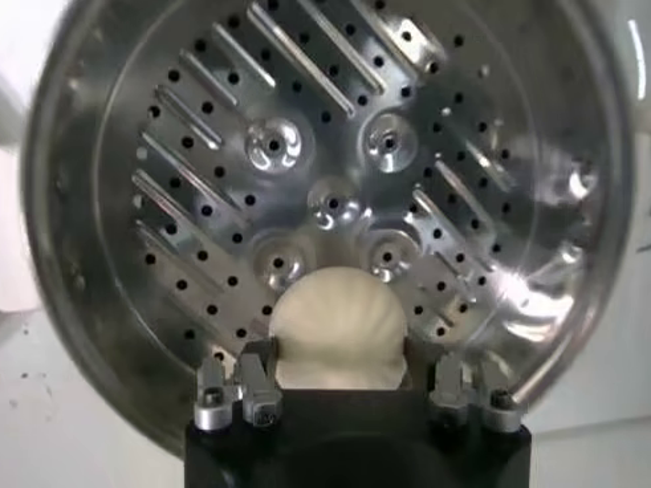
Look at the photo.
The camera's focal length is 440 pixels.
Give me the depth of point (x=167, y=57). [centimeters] About 23.8 centimeters.
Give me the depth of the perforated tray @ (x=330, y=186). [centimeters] About 27.4 centimeters.
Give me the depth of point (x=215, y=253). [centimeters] About 26.9 centimeters.
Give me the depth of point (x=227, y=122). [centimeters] About 25.6 centimeters.
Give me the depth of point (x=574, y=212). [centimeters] About 26.1 centimeters.
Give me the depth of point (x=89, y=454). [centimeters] About 43.8 centimeters.
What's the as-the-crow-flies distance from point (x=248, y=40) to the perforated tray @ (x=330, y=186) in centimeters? About 9.5 centimeters.
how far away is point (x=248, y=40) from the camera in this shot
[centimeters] About 24.8 centimeters.
